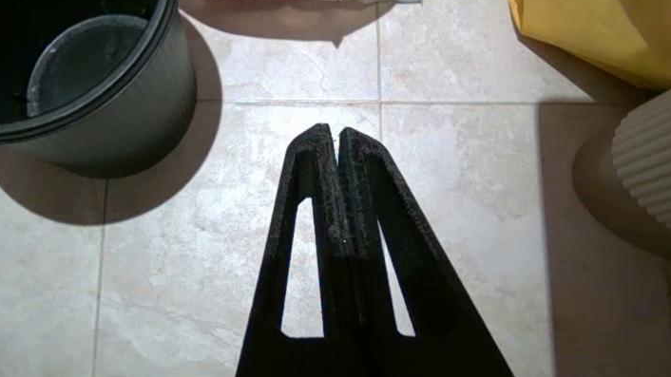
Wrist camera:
Estimate the camera's range to pixel 160,8. Roughly is fine. Tell me briefly. -> 430mm or so.
please estimate depth for pixel 575,81
Roughly is fine. Tell me briefly. -> 722mm or so.
How far is pixel 160,8 to pixel 583,286? Roughly is fine. Tell me briefly. -> Around 527mm, point to point.
How far apart are pixel 203,345 and pixel 501,197 in real space, point to point? Roughly is fine. Tell me briefly. -> Approximately 365mm.
does the camera sit more than 510mm from pixel 539,197 -> yes
